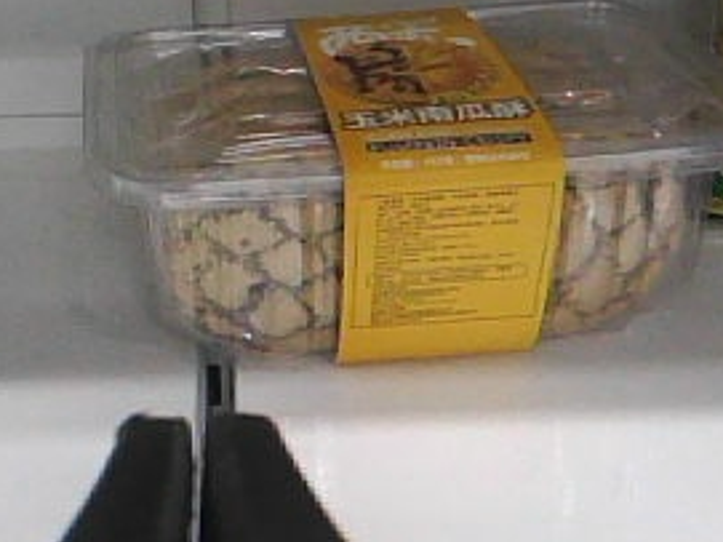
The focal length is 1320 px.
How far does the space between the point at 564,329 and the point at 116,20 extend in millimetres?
271

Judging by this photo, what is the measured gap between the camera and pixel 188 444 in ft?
0.360

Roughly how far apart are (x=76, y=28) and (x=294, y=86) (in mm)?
184

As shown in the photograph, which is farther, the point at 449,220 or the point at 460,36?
the point at 460,36

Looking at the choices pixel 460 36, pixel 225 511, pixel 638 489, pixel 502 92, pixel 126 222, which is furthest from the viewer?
pixel 126 222

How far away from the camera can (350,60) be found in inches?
19.98

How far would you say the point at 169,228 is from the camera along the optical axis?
0.456 meters

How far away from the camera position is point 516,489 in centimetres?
43.9

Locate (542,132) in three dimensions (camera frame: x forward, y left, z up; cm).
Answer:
(45.5, -6.1, 4.7)

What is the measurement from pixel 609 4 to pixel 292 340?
214 mm

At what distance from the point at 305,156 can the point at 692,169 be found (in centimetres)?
12.9

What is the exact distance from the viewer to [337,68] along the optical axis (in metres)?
0.500

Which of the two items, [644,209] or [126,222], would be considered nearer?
[644,209]

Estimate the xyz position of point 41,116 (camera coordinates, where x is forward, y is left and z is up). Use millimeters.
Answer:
(652, 160, 78)

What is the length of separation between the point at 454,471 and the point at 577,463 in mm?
40

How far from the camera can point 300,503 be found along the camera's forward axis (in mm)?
101

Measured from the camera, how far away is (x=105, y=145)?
466 millimetres

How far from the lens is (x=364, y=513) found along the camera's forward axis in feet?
1.399

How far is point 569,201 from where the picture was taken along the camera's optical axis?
455 millimetres

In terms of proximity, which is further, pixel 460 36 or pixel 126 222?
pixel 126 222

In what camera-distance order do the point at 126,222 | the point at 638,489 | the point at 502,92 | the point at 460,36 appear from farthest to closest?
the point at 126,222, the point at 460,36, the point at 502,92, the point at 638,489

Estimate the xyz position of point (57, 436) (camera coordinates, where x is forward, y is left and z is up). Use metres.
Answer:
(0.457, 0.105, -0.058)

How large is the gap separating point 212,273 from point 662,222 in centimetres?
15.8
